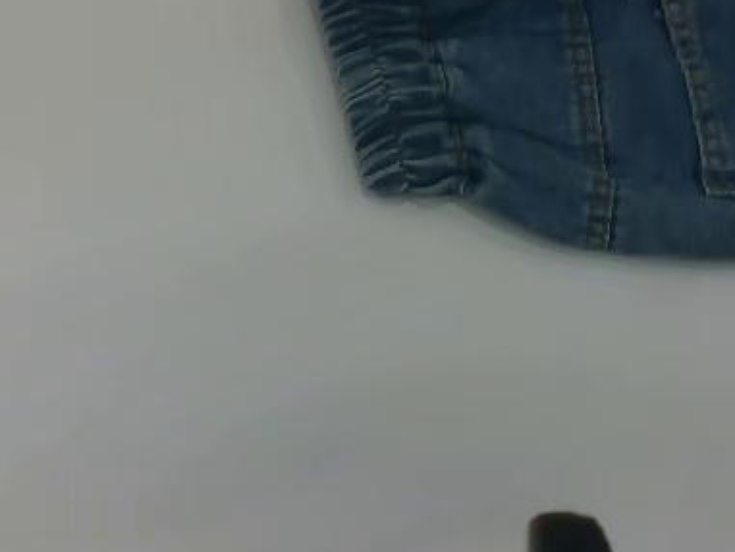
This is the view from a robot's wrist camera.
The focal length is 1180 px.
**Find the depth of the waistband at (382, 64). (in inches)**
19.2 in

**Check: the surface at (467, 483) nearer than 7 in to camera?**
no

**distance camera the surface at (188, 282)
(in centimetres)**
47.0 cm

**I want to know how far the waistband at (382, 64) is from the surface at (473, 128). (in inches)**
1.9 in

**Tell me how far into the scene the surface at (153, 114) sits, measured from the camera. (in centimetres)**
51.2 cm

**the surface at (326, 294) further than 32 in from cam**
no

